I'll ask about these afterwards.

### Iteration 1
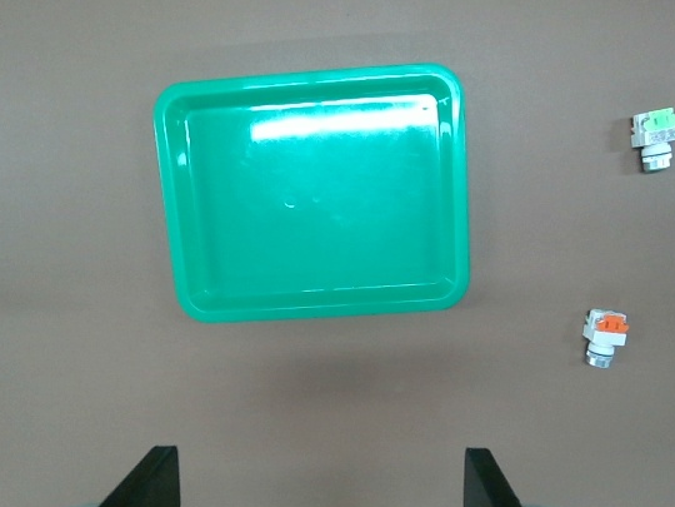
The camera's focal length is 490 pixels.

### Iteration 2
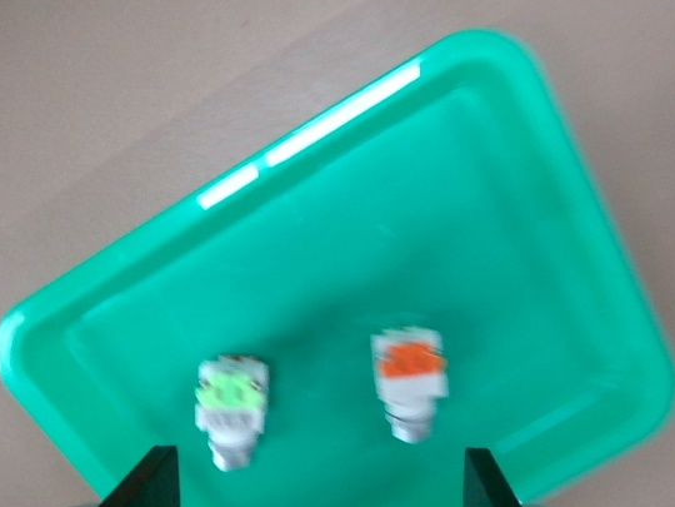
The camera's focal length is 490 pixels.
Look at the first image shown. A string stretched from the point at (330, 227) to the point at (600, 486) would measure 18.5 inches.
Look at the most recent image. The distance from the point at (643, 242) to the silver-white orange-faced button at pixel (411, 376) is 6.6 inches.
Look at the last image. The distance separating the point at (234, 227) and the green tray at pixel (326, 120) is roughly 3.3 inches.
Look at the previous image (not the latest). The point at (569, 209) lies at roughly 21.4 inches from the camera.
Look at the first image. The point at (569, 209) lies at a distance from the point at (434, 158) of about 6.5 inches.
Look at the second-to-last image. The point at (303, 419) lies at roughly 23.5 inches from the camera.
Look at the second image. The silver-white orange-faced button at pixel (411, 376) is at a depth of 10.6 inches.
